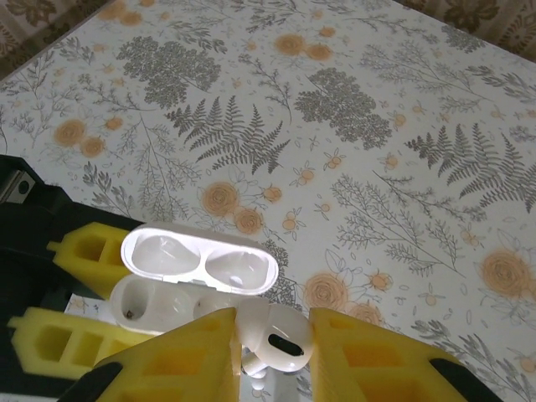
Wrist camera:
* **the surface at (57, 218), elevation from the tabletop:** 20.8 centimetres
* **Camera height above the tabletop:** 32.4 centimetres
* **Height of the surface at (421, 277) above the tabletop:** 0.0 centimetres
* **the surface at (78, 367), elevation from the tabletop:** 20.4 centimetres
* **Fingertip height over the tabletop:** 22.4 centimetres
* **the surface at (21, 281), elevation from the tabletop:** 19.9 centimetres
